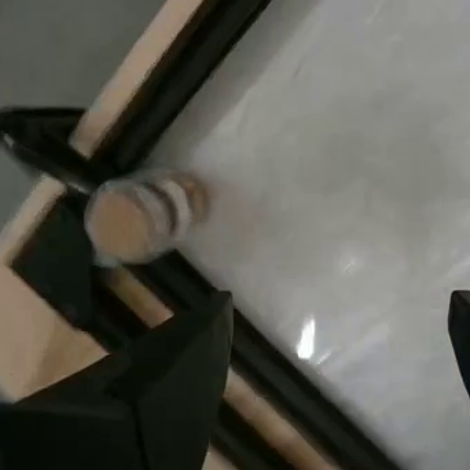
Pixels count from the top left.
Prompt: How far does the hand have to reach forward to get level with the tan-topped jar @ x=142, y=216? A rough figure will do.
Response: 4 inches

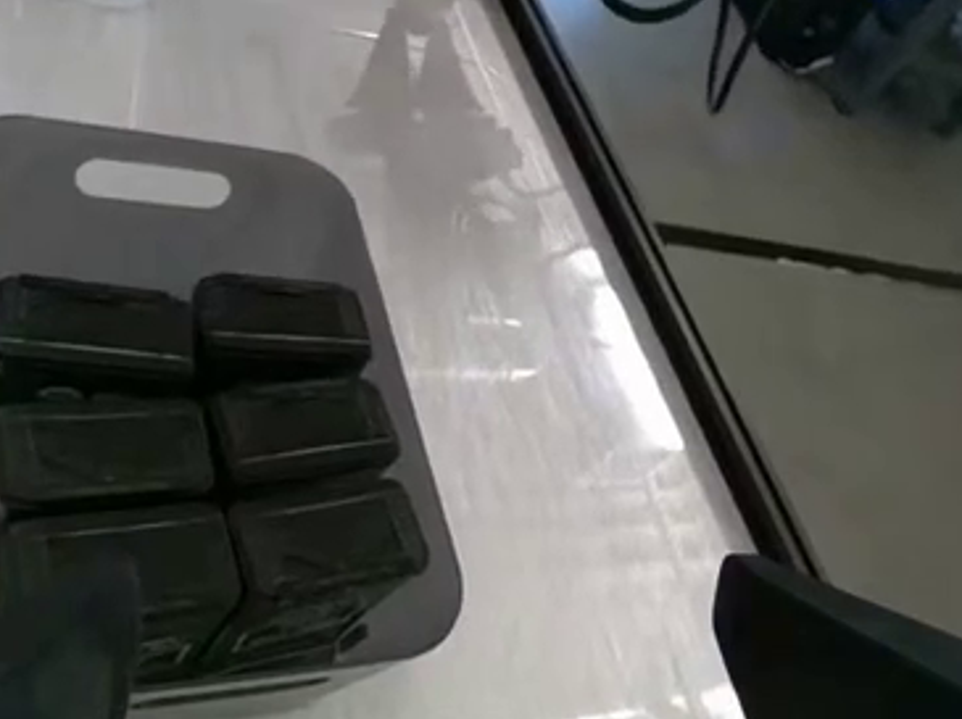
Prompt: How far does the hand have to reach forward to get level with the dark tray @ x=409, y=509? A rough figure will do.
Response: 6 inches

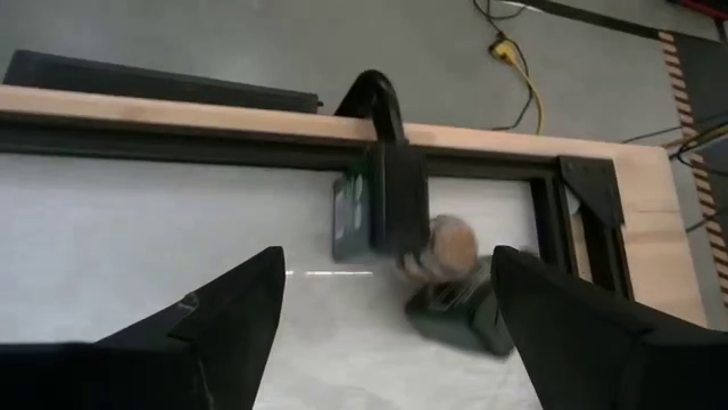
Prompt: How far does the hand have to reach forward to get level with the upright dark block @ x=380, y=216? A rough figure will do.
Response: 3 inches

